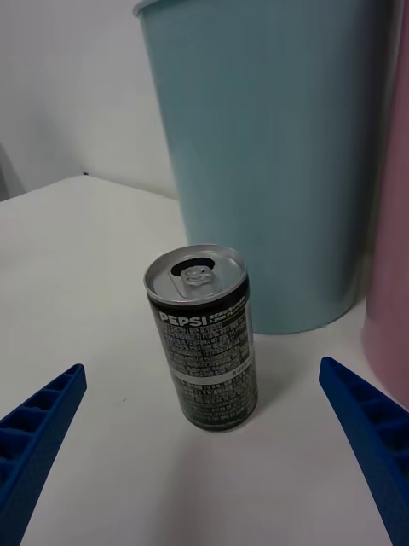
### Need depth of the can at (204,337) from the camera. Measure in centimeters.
15.8 cm

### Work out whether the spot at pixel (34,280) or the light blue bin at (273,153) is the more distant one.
the spot at pixel (34,280)

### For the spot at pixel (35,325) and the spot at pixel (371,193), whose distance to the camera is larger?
the spot at pixel (35,325)

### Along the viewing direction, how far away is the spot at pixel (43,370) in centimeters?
26.8 cm

